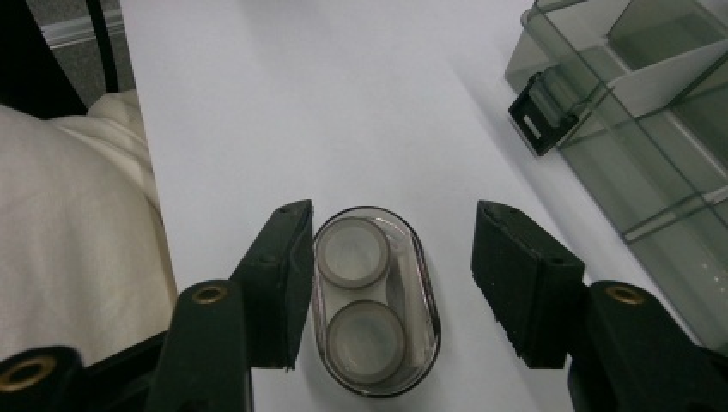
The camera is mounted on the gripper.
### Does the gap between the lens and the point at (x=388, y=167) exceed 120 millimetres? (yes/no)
Yes.

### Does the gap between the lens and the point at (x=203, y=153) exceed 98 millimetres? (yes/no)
Yes.

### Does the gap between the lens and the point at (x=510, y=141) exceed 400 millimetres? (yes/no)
No.

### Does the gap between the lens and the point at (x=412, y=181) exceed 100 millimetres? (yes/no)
Yes.

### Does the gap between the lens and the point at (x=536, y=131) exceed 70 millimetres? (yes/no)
Yes.

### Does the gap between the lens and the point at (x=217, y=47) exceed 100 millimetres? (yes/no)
Yes.

